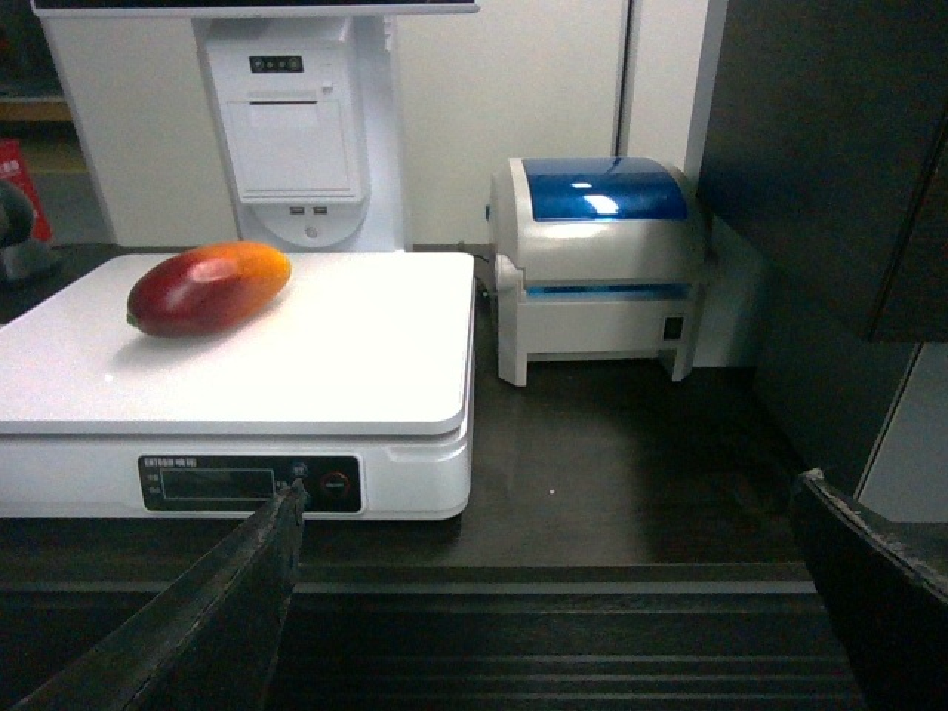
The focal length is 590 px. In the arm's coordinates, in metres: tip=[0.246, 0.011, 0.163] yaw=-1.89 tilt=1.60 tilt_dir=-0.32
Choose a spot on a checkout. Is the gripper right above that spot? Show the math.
Checkout: at (591, 491)
Where the gripper would land: below the picture
Offset right in the picture ~ 0.066 m
Offset up in the picture ~ 0.248 m
Picture right, in the arm's axes = (cos(yaw), sin(yaw)) = (cos(-1.89), sin(-1.89)) = (-0.314, -0.949)
Picture up, in the arm's axes = (-sin(yaw), cos(yaw)) = (0.949, -0.314)
Move = offset right * picture right + offset up * picture up = 0.066 * (-0.314, -0.949) + 0.248 * (0.949, -0.314) = (0.215, -0.141) m
Goal = tip + move = (0.246, 0.011) + (0.215, -0.141) = (0.461, -0.130) m
Distance to move = sqrt(0.215**2 + (-0.141)**2) = 0.257 m
Lined up (within 0.02 m)? 0.257 >= 0.02, so no
